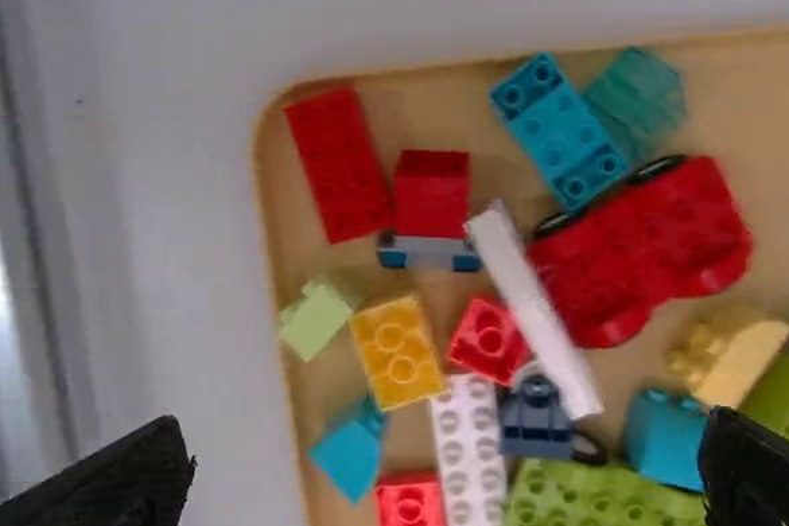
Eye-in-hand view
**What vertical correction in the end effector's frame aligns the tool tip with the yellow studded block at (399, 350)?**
7.4 cm down

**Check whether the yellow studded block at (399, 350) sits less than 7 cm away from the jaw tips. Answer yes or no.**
no

